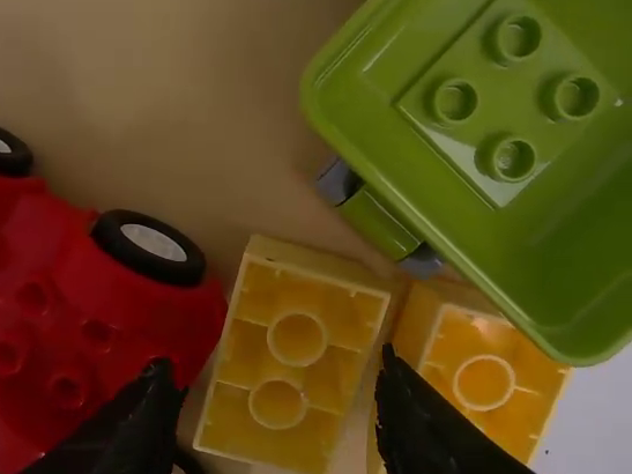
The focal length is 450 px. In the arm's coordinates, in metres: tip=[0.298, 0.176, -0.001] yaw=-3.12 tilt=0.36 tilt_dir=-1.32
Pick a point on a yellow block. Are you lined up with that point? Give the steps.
Yellow block: pixel (297, 342)
Spot straight below the gripper: (275, 377)
Error right in the image ≈ 0.004 m
Error up in the image ≈ 0.007 m
Image right, in the arm's axes = (cos(yaw), sin(yaw)) = (cos(-3.12), sin(-3.12)) = (-1.000, -0.022)
Image up, in the arm's axes = (-sin(yaw), cos(yaw)) = (0.022, -1.000)
Move = error right × image right + error up × image up = 0.004 × (-1.000, -0.022) + 0.007 × (0.022, -1.000) = (-0.004, -0.007) m
Target = tip + move = (0.298, 0.176) + (-0.004, -0.007) = (0.294, 0.169) m
Distance to move = √((-0.004)² + (-0.007)²) = 0.008 m
Lined up (within 0.02 m)? 0.008 < 0.02, so yes
